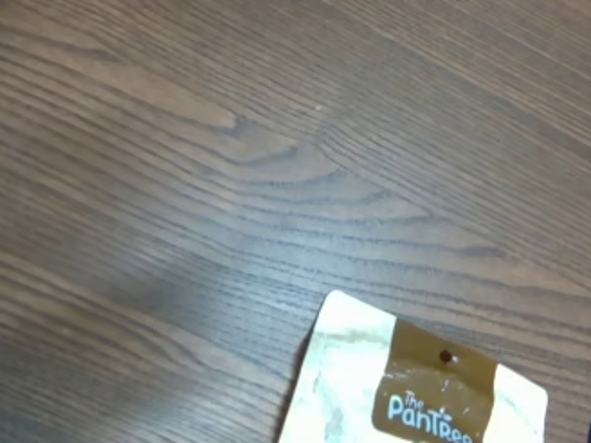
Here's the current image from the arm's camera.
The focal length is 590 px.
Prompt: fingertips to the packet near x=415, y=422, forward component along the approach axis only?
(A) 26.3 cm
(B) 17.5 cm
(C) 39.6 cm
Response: (B)

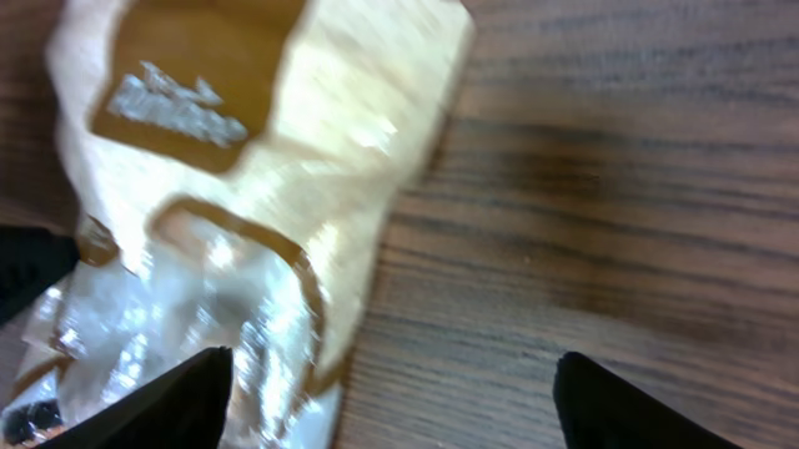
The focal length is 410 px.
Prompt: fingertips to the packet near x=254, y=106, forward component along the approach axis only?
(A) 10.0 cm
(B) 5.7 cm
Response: (B)

